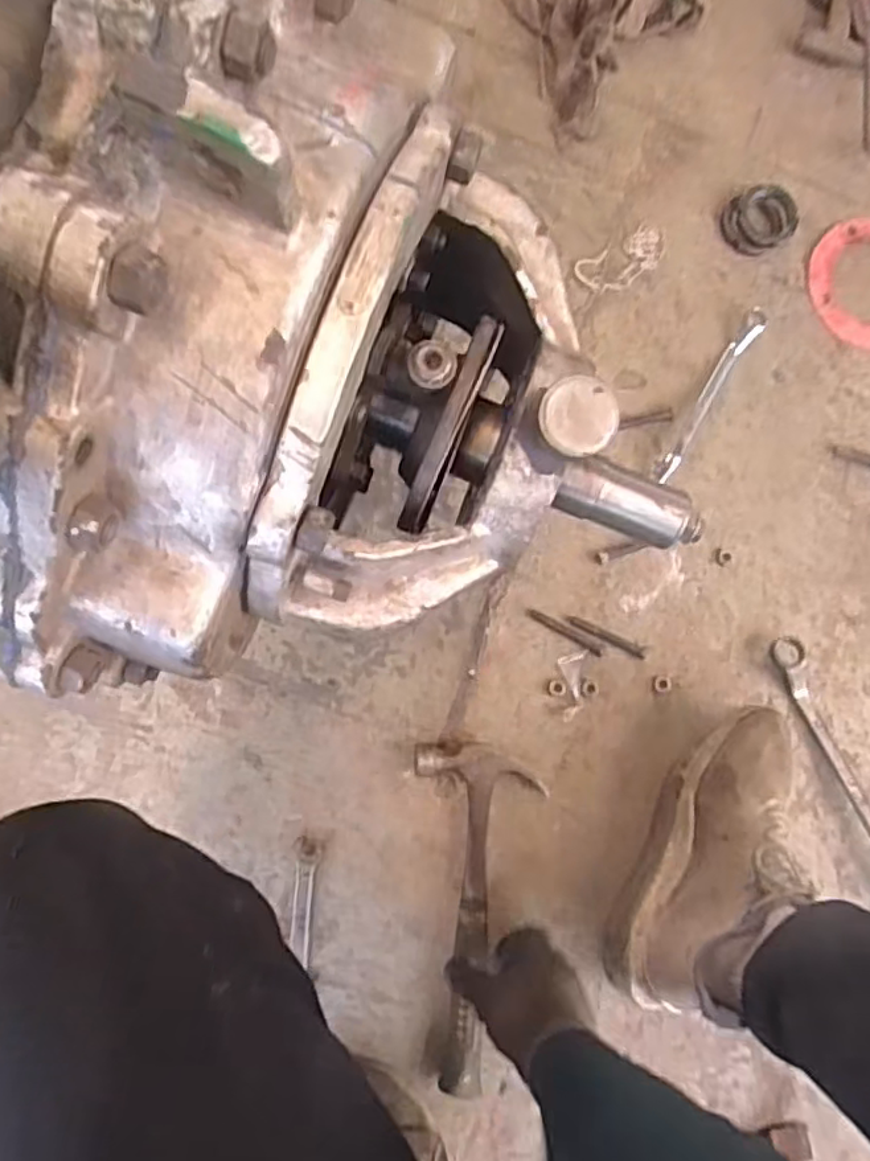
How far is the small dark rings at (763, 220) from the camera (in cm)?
81.6
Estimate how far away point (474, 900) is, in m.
0.685
